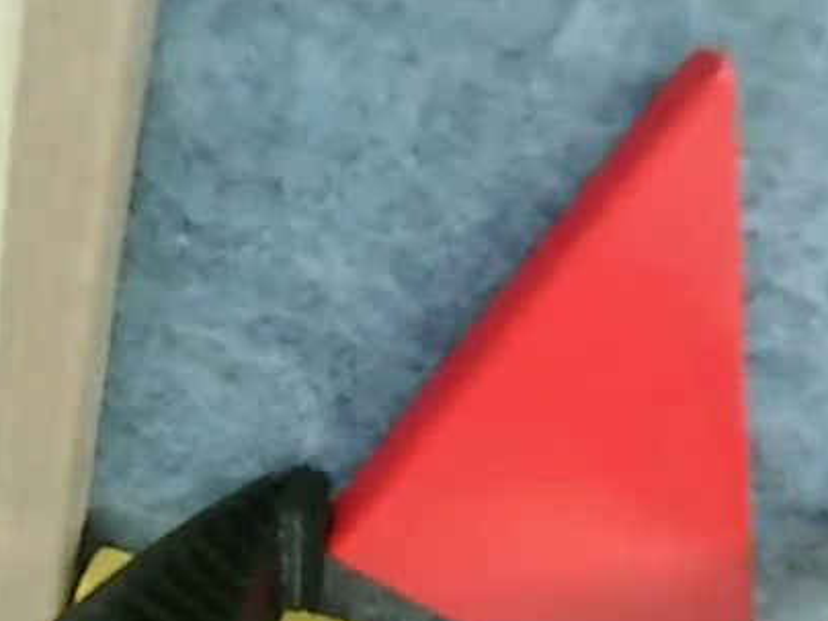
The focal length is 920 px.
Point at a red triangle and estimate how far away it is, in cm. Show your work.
Location: (554, 501)
Opposite edges: (400, 420), (742, 409)
Size in pixels = sqrt((742 - 400)^2 + (420 - 409)^2) = 342 px
True size ≈ 3.7 cm
Distance from the camera = focal length * true size / size in pixels = 920 * 3.7 / 342 = 10.0 cm
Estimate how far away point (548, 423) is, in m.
0.099
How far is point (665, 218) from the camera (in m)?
0.089
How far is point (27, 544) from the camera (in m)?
0.110
